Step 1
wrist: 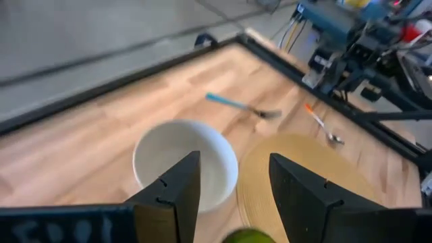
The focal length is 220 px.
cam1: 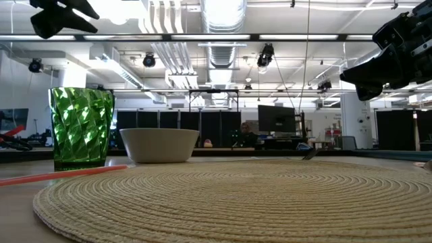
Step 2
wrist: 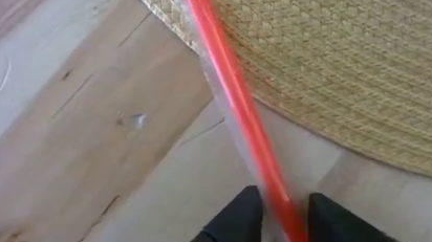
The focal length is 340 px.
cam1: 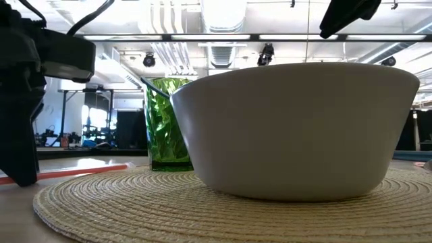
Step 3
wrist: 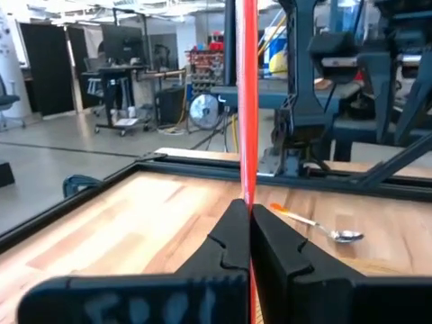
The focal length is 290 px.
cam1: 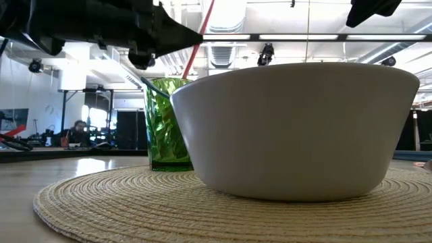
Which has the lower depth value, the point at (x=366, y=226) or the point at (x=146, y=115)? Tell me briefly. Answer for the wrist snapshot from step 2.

The point at (x=366, y=226), it seems.

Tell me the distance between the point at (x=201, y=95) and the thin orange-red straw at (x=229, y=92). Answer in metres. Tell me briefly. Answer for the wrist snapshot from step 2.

Approximately 0.01 m.

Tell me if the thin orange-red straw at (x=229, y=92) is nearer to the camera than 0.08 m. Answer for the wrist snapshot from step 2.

nope

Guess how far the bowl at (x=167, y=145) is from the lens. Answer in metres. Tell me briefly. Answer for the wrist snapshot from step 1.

Looks like 0.40 m.

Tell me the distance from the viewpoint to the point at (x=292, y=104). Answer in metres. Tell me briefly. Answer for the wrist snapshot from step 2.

Close to 0.11 m.

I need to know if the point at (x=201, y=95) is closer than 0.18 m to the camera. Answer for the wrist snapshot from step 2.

yep

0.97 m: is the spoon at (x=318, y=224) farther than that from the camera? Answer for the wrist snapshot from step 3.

nope

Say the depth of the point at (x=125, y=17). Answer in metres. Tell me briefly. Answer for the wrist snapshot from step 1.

The camera is 2.41 m from the point at (x=125, y=17).

